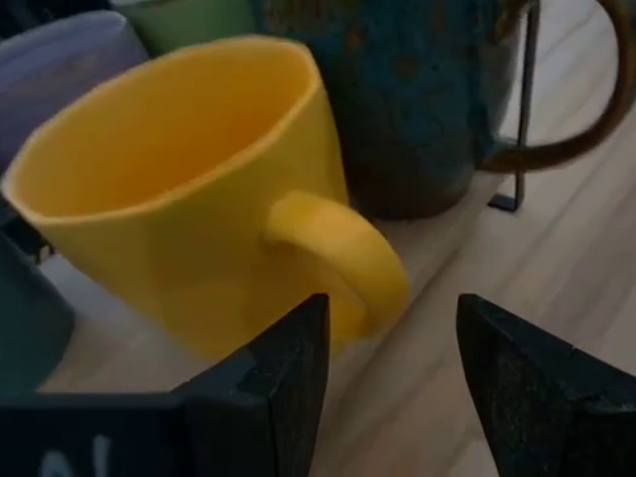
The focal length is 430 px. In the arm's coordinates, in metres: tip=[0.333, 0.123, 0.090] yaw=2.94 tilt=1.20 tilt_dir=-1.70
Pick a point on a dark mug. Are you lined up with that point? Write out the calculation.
Dark mug: pixel (425, 93)
Where the gripper would land if it went straight down: (401, 317)
Error right in the picture ~ 0.016 m
Error up in the picture ~ 0.069 m
Picture right, in the arm's axes = (cos(yaw), sin(yaw)) = (cos(2.94), sin(2.94)) = (-0.980, 0.200)
Picture up, in the arm's axes = (-sin(yaw), cos(yaw)) = (-0.200, -0.980)
Move = error right * picture right + error up * picture up = 0.016 * (-0.980, 0.200) + 0.069 * (-0.200, -0.980) = (-0.029, -0.064) m
Target = tip + move = (0.333, 0.123) + (-0.029, -0.064) = (0.304, 0.059) m
Length of the move = sqrt((-0.029)**2 + (-0.064)**2) = 0.070 m
Lined up (within 0.02 m)? 0.070 >= 0.02, so no
